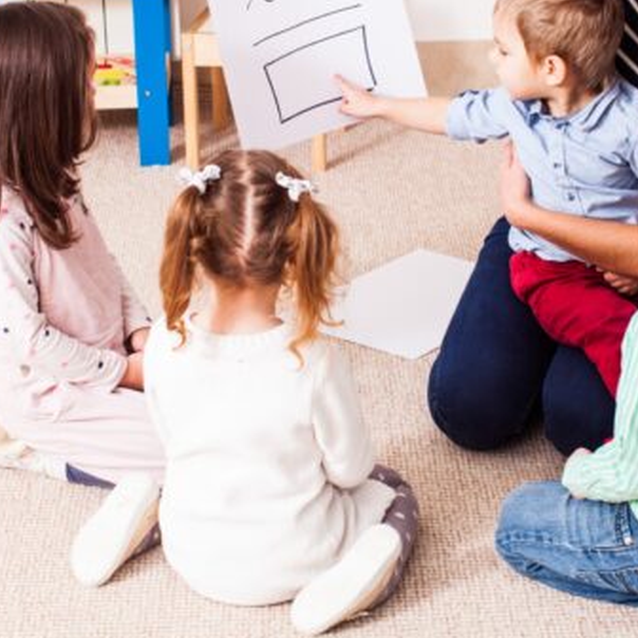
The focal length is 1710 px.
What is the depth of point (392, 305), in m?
2.892
